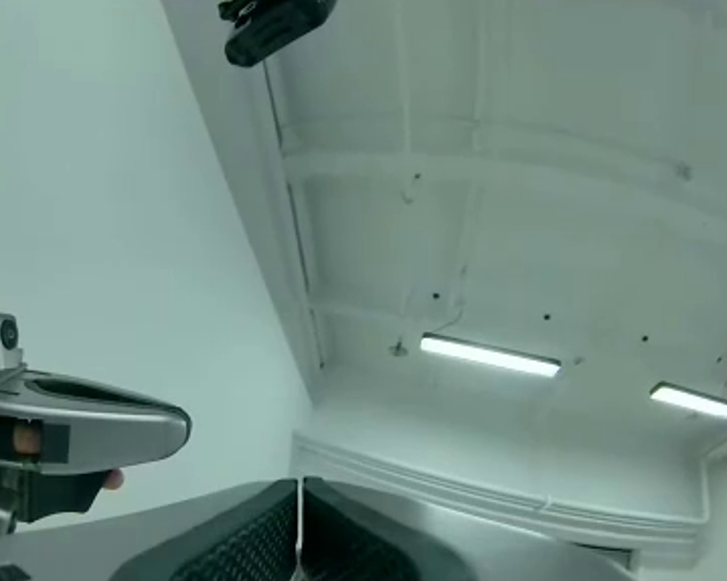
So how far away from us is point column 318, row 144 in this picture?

2.363m

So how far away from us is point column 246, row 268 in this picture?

1.879m

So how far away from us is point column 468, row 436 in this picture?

3.272m

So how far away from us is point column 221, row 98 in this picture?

1.747m

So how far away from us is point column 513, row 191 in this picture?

2.244m

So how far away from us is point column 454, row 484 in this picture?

2.747m

